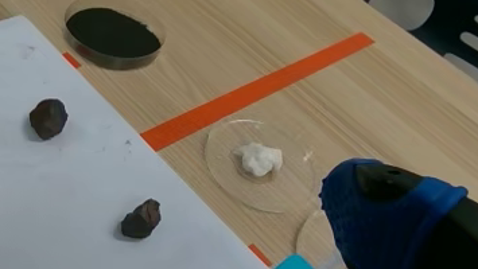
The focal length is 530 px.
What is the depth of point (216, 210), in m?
0.369
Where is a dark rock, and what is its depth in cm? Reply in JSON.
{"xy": [139, 223], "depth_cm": 32.8}
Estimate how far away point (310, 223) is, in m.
0.382
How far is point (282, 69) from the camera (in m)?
0.498
